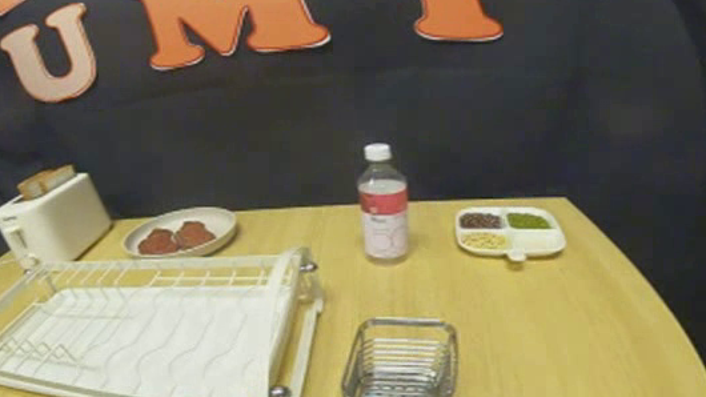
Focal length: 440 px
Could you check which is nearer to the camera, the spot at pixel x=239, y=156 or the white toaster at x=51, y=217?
The closer one is the white toaster at x=51, y=217.
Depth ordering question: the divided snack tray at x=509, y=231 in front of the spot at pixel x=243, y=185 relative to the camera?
yes
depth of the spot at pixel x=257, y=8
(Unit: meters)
I'd say 0.652 meters.
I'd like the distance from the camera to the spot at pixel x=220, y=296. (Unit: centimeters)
Roughly 49.9 centimeters from the viewpoint.
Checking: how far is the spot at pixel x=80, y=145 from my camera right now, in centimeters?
That's 77.9 centimeters.
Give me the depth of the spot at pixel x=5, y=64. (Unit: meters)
Around 0.699 meters.
